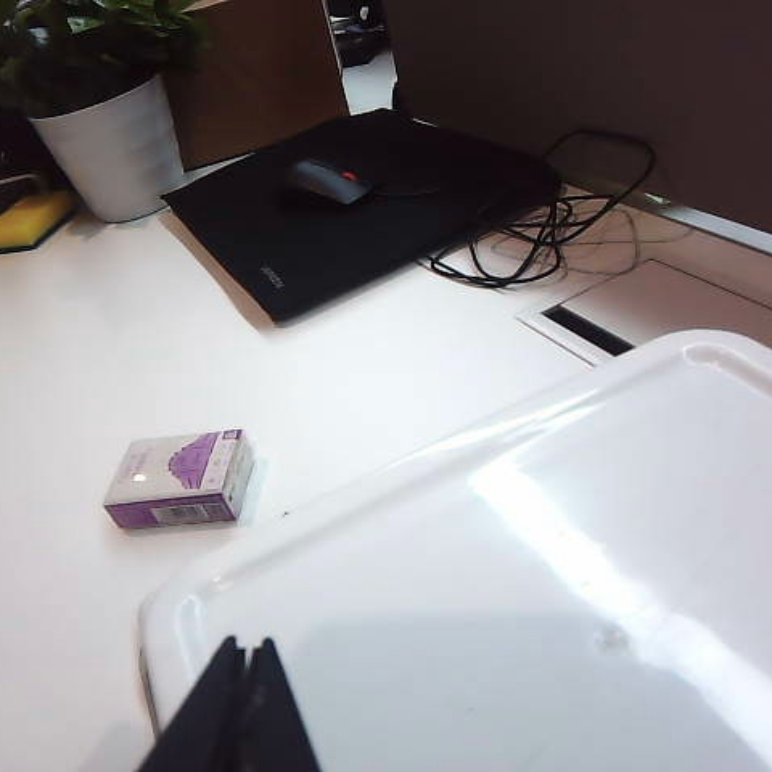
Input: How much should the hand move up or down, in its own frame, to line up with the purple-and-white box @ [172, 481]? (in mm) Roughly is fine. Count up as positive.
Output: -184
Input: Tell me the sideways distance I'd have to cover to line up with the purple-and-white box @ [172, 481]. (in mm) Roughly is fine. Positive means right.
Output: -80
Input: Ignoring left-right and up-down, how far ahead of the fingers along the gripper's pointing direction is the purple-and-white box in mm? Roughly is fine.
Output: 263
